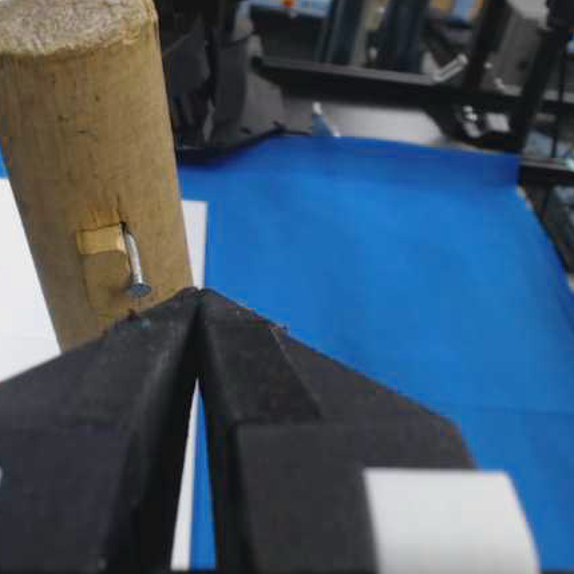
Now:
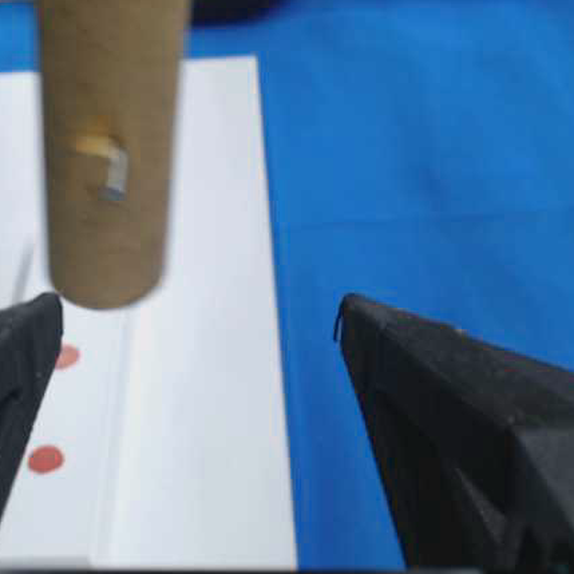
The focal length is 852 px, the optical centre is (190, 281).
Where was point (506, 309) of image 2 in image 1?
hidden
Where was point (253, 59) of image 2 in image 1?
[204, 207]
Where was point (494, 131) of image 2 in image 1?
[422, 317]
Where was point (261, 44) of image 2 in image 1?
[214, 193]
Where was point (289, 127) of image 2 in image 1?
[230, 279]
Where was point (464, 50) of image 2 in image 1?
[402, 233]
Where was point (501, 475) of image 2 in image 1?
on the gripper
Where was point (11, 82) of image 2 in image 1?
out of view
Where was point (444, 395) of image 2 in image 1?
on the gripper
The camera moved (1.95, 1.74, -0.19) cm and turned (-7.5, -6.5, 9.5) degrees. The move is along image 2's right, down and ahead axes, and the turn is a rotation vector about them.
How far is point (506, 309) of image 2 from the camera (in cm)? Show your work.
Match in image 1: hidden, so can't triangulate
Depth ≈ 46.6 cm
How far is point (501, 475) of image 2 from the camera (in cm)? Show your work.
Match in image 1: it moves with the camera, so can't triangulate
Depth ≈ 9.3 cm
